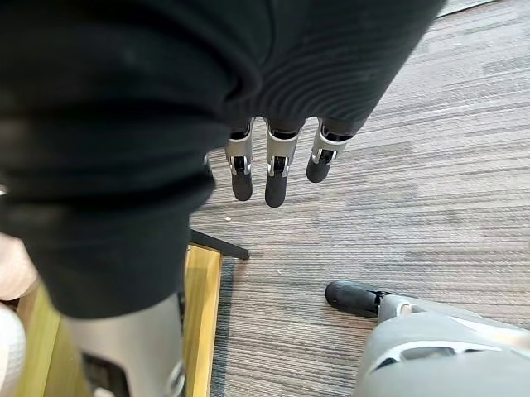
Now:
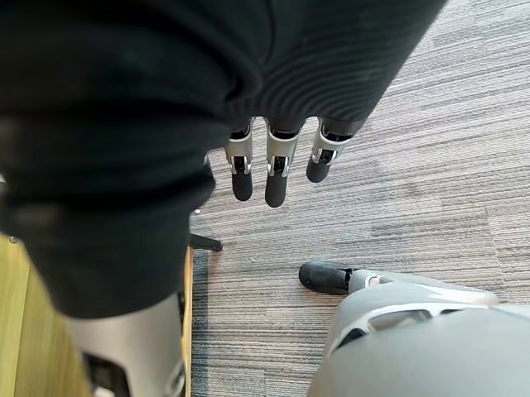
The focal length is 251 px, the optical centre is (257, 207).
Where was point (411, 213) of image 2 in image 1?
[449, 241]
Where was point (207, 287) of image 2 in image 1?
[231, 294]
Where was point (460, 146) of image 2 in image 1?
[506, 177]
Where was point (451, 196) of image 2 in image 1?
[493, 227]
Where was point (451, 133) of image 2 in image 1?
[497, 163]
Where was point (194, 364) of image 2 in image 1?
[213, 369]
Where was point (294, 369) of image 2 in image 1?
[313, 387]
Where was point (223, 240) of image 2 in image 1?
[251, 249]
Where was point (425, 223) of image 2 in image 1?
[463, 253]
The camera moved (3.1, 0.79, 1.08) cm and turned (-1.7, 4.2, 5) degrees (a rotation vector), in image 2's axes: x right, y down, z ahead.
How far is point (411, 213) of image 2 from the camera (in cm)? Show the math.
Match in image 1: (449, 241)
Lens distortion: small
With the camera's turn undone = (449, 241) rotated by (1.7, -4.2, -5) degrees = (423, 217)
Shift in x = 423 - 411 = 12 px
Pixels from centre = 423 - 257 = 166 px
Depth = (focal length * move right - pixels from centre * move ahead) / shift = (251 * 3.1 - 166 * 1.08) / 12 = (778.1 - 179.28) / 12 = 598.82 / 12 = 49.9 cm
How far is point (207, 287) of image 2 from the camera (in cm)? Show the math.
Match in image 1: (231, 294)
Lens distortion: small
With the camera's turn undone = (231, 294) rotated by (1.7, -4.2, -5) degrees = (220, 289)
Shift in x = 220 - 207 = 13 px
Pixels from centre = 220 - 257 = -37 px
Depth = (focal length * move right - pixels from centre * move ahead) / shift = (251 * 3.1 - (-37) * 1.08) / 13 = (778.1 - (-39.96)) / 13 = 818.06 / 13 = 62.9 cm
